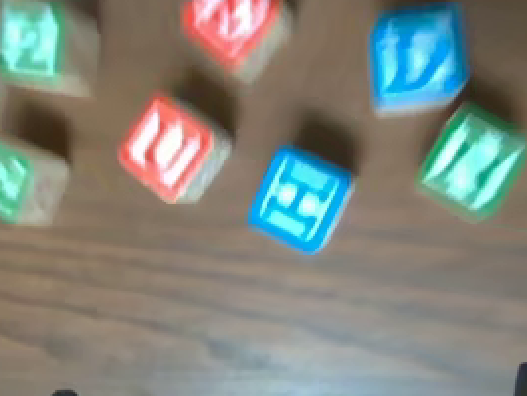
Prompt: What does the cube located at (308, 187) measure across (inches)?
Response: Just about 1.3 inches.

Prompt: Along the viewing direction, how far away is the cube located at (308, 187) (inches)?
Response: Estimated at 9.5 inches.

